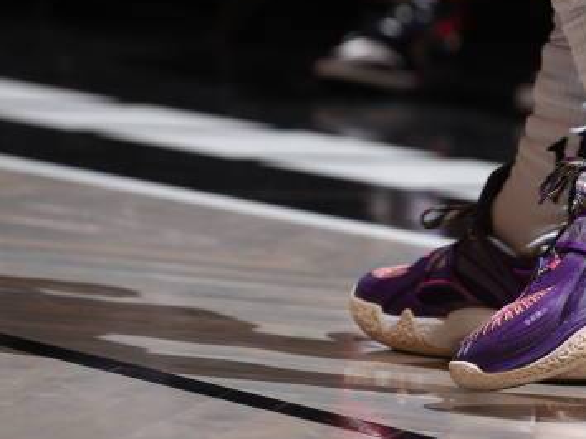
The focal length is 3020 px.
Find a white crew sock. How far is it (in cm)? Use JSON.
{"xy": [542, 149], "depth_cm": 228.1}
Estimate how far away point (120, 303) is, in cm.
234.2
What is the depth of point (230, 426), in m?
1.95
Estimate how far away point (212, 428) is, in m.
1.94
